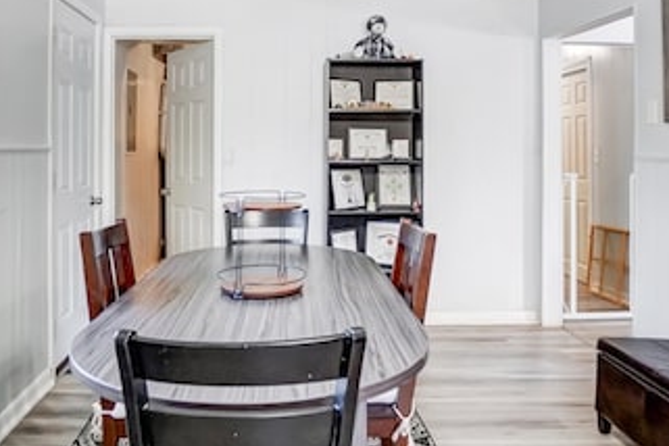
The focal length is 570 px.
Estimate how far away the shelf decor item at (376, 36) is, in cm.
382.4
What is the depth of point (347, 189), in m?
3.863
